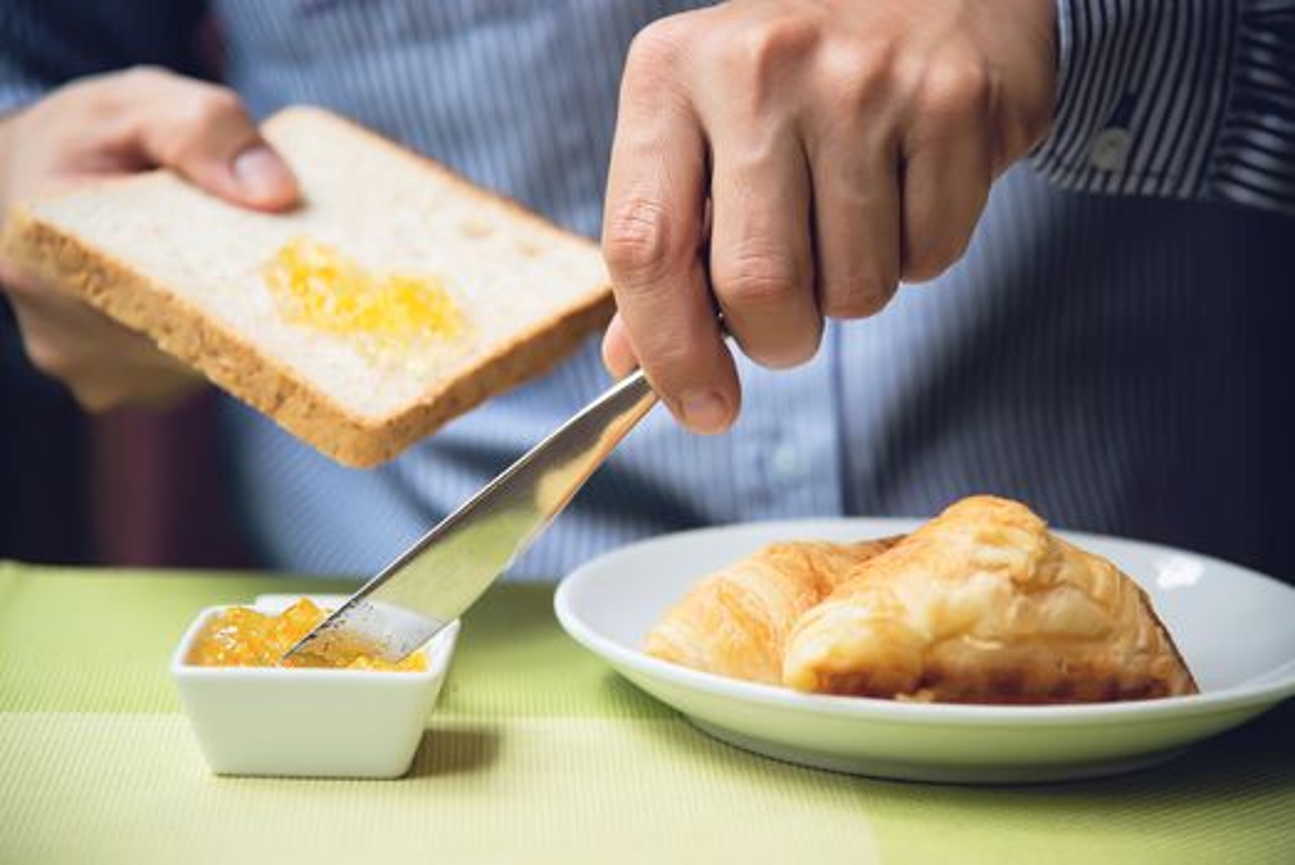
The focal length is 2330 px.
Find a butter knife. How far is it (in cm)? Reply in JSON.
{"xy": [478, 540], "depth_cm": 61.0}
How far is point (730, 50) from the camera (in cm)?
59.3
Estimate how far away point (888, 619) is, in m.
0.551
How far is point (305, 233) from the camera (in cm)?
79.3
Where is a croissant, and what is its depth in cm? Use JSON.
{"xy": [984, 621], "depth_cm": 55.3}
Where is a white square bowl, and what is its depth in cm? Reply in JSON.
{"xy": [307, 710], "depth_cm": 56.8}
